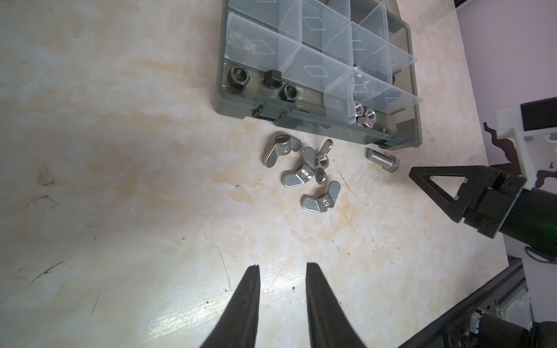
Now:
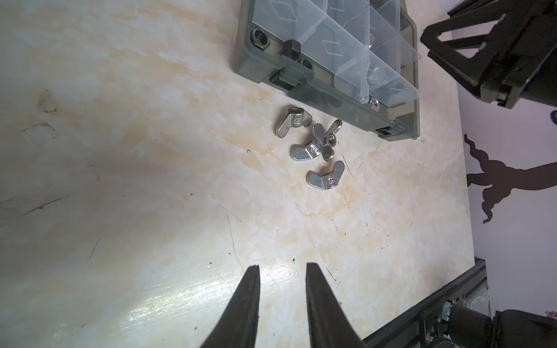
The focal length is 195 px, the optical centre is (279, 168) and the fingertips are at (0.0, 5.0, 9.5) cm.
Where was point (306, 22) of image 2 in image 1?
[284, 52]
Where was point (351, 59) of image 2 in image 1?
[337, 78]
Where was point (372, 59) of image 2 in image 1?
[359, 75]
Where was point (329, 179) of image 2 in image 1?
[324, 202]
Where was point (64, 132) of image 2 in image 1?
[61, 200]
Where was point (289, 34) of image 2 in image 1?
[269, 65]
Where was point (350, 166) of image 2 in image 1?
[348, 181]
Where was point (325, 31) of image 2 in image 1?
[304, 58]
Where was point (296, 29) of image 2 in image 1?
[278, 58]
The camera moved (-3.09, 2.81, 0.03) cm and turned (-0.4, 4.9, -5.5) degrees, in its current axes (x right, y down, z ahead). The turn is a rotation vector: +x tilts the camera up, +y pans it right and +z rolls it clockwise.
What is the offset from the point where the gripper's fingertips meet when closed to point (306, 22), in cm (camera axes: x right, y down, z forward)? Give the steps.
Match in image 1: (284, 52)
Lens distortion: small
Without the rotation = (284, 52) rotated by (0.4, -4.9, 5.5) degrees = (279, 50)
Parallax in y = 50 - 22 = 28 px
Pixels from centre = 50 - 168 = -118 px
Depth = (focal length · move down - pixels from centre · move ahead) / parallax = (195 · 2.81 - (-118) · 0.03) / 28 = (547.95 - (-3.54)) / 28 = 551.49 / 28 = 19.7 cm
Right of the camera ≈ 2.8 cm
Down from the camera ≈ -13.9 cm
Offset = (right, down, depth) - fingertips = (2.8, -13.9, 19.7) - (0.0, 5.0, 9.5) = (2.8, -18.9, 10.2) cm
Would the fingertips close on that exact spot? no
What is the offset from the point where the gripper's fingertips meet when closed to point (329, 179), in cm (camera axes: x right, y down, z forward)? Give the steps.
Match in image 1: (324, 202)
Lens distortion: small
Without the rotation = (324, 202) rotated by (0.4, -4.9, 5.5) degrees = (303, 203)
Parallax in x = 303 - 329 = -26 px
Pixels from centre = 303 - 279 = 24 px
Depth = (focal length · move right - pixels from centre · move ahead) / parallax = (195 · (-3.09) - 24 · 0.03) / (-26) = (-602.55 - 0.72) / (-26) = -603.27 / (-26) = 23.2 cm
Right of the camera = (x - centre x) · depth / focal length = (329 - 279) · 23.2 / 195 = 5.9 cm
Down from the camera = (y - centre y) · depth / focal length = (179 - 168) · 23.2 / 195 = 1.3 cm
Offset = (right, down, depth) - fingertips = (5.9, 1.3, 23.2) - (0.0, 5.0, 9.5) = (5.9, -3.7, 13.7) cm
Would the fingertips close on that exact spot? no
